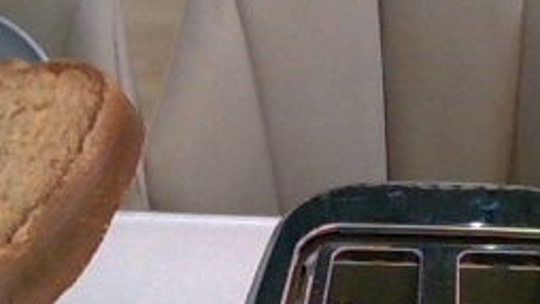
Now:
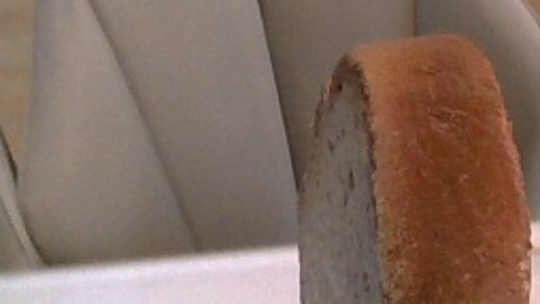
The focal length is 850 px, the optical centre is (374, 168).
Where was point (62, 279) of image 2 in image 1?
[165, 218]
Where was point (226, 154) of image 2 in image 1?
[329, 161]
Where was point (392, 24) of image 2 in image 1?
[498, 60]
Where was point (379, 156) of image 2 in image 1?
moved
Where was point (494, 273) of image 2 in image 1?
moved
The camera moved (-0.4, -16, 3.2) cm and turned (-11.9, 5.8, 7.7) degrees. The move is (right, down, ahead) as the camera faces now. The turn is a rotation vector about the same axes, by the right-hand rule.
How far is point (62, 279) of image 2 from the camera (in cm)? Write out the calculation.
In image 1: (165, 218)
Lens distortion: small
With the camera's turn undone = (165, 218) rotated by (11.9, -5.8, -7.7) degrees = (66, 74)
Parallax in y = 74 - 279 = -205 px
Pixels from centre = 74 - 168 = -94 px
Depth = (focal length · move down - pixels from centre · move ahead) / parallax = (850 · (-16) - (-94) · 3.2) / (-205) = (-13600 - (-300.8)) / (-205) = -13299.2 / (-205) = 64.9 cm
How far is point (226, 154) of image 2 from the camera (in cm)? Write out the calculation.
In image 1: (329, 161)
Lens distortion: small
With the camera's turn undone = (329, 161) rotated by (11.9, -5.8, -7.7) degrees = (227, -7)
Parallax in y = -7 - 154 = -161 px
Pixels from centre = -7 - 168 = -175 px
Depth = (focal length · move down - pixels from centre · move ahead) / parallax = (850 · (-16) - (-175) · 3.2) / (-161) = (-13600 - (-560)) / (-161) = -13040 / (-161) = 81.0 cm
